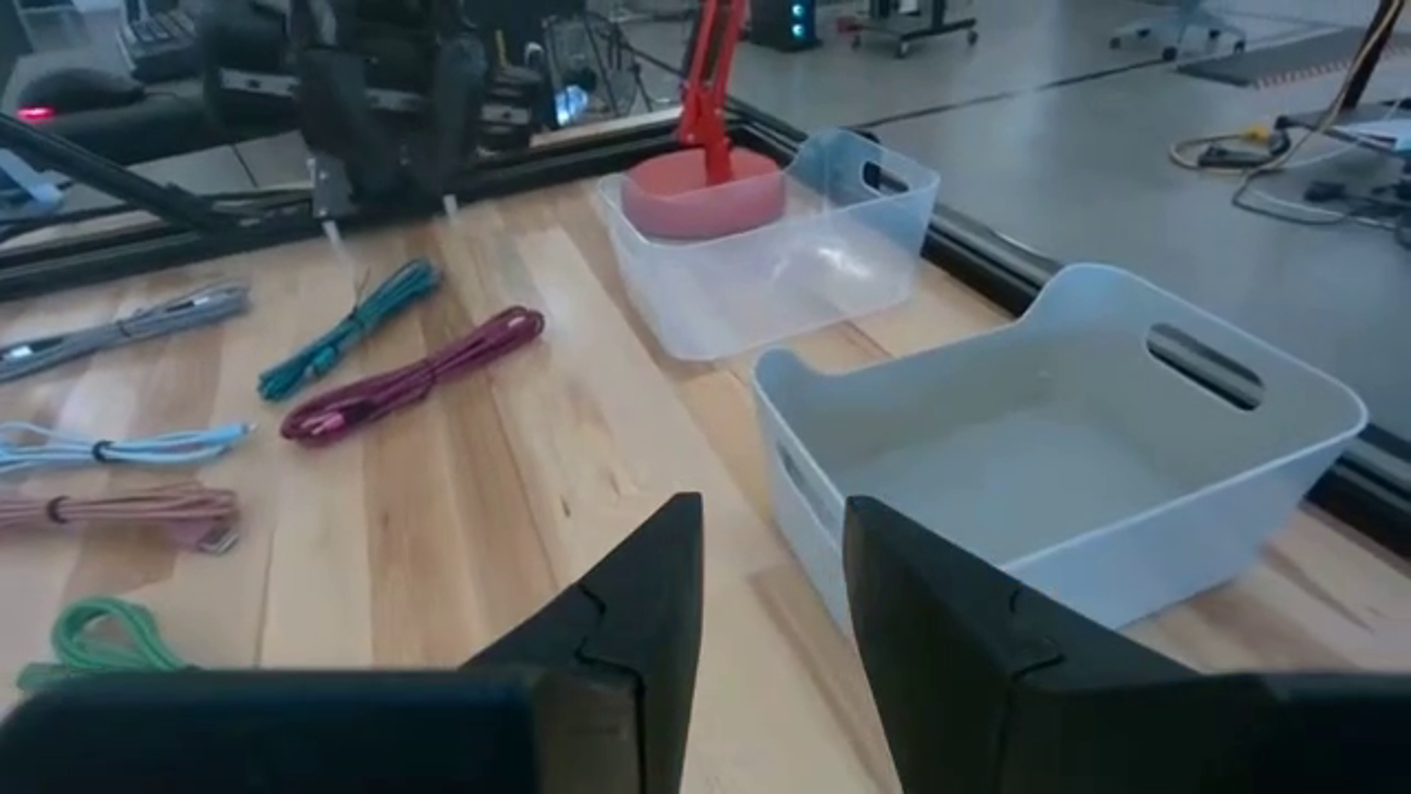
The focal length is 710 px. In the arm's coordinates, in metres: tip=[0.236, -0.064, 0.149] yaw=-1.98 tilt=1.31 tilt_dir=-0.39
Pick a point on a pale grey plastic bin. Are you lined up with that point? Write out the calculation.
Pale grey plastic bin: pixel (1026, 433)
Spot straight below the gripper: below the image
Offset right in the image ≈ 0.147 m
Offset up in the image ≈ 0.213 m
Image right, in the arm's axes = (cos(yaw), sin(yaw)) = (cos(-1.98), sin(-1.98)) = (-0.398, -0.917)
Image up, in the arm's axes = (-sin(yaw), cos(yaw)) = (0.917, -0.398)
Move = offset right × image right + offset up × image up = 0.147 × (-0.398, -0.917) + 0.213 × (0.917, -0.398) = (0.137, -0.220) m
New position = tip + move = (0.236, -0.064) + (0.137, -0.220) = (0.373, -0.284) m
Length of the move = √(0.137² + (-0.220)²) = 0.259 m
Lined up (within 0.02 m)? 0.259 ≥ 0.02, so no
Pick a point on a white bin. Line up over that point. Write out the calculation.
White bin: pixel (728, 294)
Spot straight below the gripper: below the image
Offset right in the image ≈ -0.005 m
Offset up in the image ≈ 0.303 m
Image right, in the arm's axes = (cos(yaw), sin(yaw)) = (cos(-1.98), sin(-1.98)) = (-0.398, -0.917)
Image up, in the arm's axes = (-sin(yaw), cos(yaw)) = (0.917, -0.398)
Move = offset right × image right + offset up × image up = -0.005 × (-0.398, -0.917) + 0.303 × (0.917, -0.398) = (0.280, -0.116) m
New position = tip + move = (0.236, -0.064) + (0.280, -0.116) = (0.516, -0.180) m
Length of the move = √(0.280² + (-0.116)²) = 0.303 m
Lined up before moving (within 0.02 m)? 0.303 ≥ 0.02, so no
